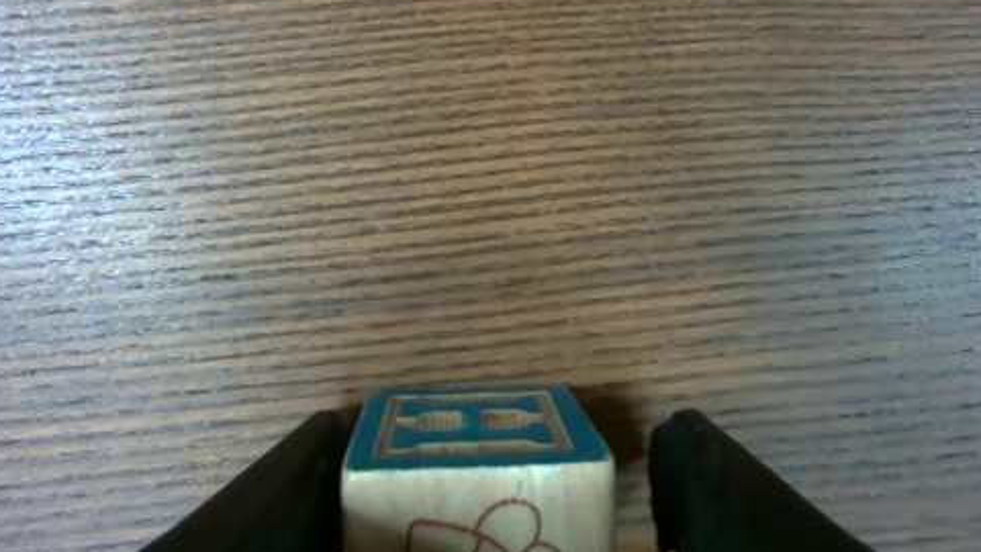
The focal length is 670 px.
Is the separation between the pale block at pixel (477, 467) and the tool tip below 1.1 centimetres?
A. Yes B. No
B. No
